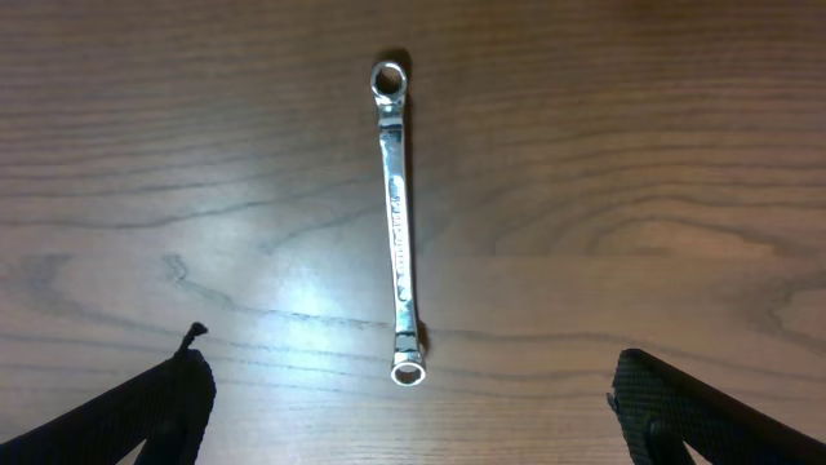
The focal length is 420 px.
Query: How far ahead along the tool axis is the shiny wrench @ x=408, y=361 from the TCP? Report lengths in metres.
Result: roughly 0.101m
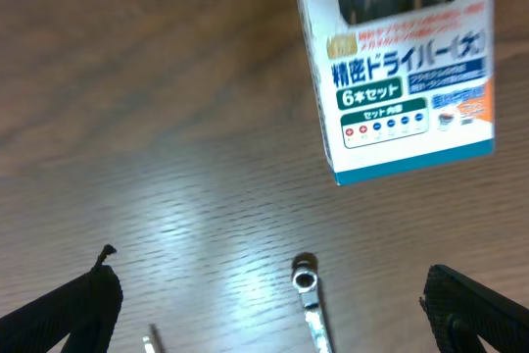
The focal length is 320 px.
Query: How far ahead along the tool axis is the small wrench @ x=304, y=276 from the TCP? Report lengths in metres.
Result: roughly 0.082m
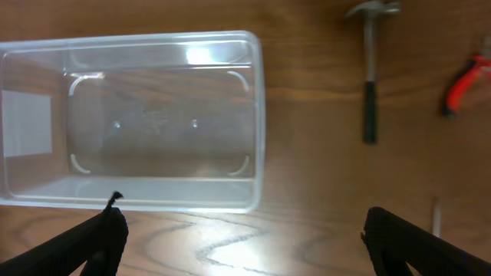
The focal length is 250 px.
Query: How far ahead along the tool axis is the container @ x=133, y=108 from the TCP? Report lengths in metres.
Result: roughly 0.279m
